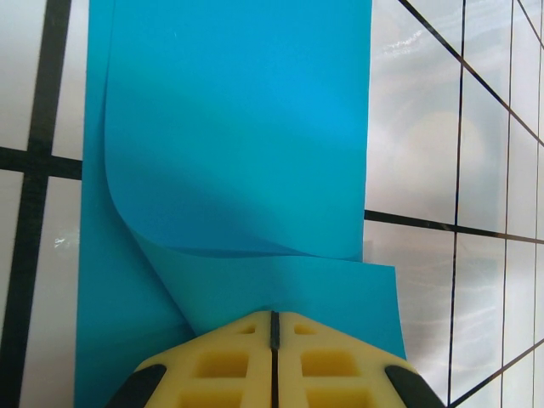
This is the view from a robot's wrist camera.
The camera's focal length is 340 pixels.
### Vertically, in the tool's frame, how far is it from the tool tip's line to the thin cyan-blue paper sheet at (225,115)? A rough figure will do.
Just 5 cm up.

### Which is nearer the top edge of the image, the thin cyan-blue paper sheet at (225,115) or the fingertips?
The thin cyan-blue paper sheet at (225,115) is closer to the top edge than the fingertips.

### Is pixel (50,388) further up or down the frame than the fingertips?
Pixel (50,388) is further down in the frame.

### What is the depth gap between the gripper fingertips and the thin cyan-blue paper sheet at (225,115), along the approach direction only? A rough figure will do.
2 cm ahead.

